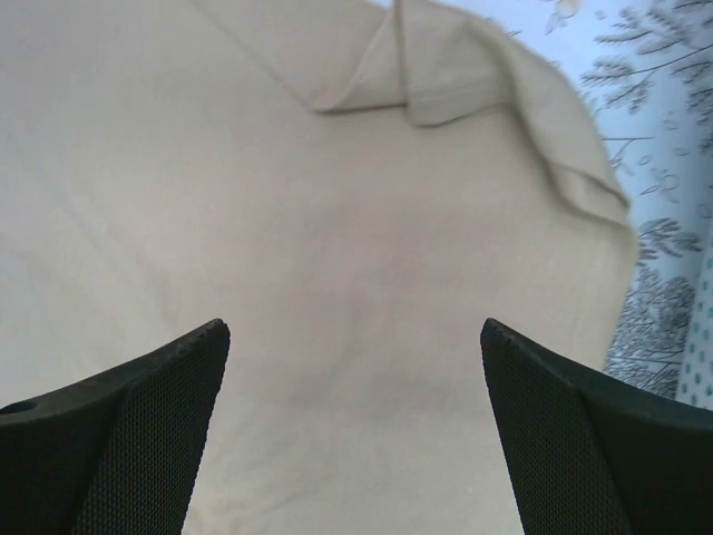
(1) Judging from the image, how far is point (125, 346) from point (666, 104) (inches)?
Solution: 13.3
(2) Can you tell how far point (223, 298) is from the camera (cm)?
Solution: 26.3
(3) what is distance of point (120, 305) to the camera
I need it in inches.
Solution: 10.7
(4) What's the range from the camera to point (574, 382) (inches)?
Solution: 3.5
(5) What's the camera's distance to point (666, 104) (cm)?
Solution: 22.2
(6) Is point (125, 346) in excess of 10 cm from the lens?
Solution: Yep
